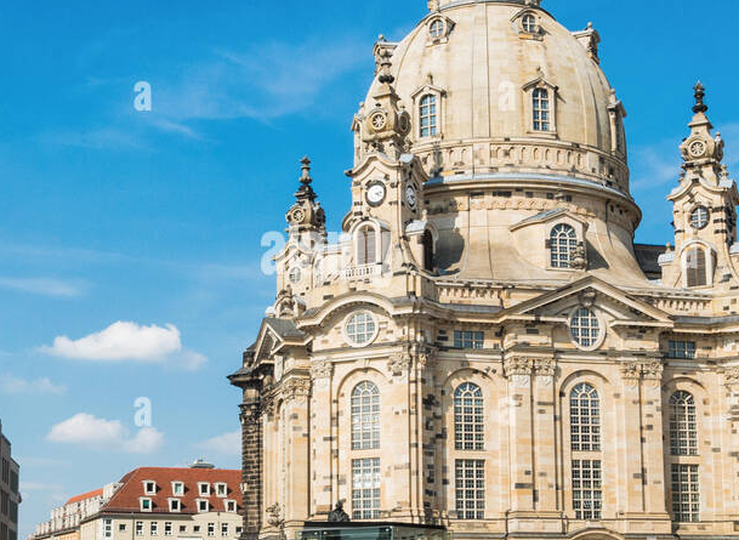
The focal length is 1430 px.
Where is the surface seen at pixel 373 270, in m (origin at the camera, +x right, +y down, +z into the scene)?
(0.19, 0.01, 77.01)

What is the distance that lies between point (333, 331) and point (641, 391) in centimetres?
1702

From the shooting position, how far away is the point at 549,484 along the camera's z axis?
75.2m

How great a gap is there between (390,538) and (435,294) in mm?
36902

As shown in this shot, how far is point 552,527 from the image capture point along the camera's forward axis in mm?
74080

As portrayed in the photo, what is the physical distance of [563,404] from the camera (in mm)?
76605

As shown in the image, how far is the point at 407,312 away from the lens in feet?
243

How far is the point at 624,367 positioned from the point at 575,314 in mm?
3832

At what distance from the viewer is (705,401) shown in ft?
262

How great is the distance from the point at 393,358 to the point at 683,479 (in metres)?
17.9

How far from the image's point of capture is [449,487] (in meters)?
74.5

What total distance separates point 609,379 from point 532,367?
15.0 ft

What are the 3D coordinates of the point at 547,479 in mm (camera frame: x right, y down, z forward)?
(9406, 11084, 75271)

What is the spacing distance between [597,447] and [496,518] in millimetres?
6969

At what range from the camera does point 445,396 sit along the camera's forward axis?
75741 mm

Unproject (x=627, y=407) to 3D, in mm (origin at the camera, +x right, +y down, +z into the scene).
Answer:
(13866, 7373, 76831)

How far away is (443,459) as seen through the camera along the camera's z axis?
74.8 metres

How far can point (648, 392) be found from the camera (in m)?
77.6
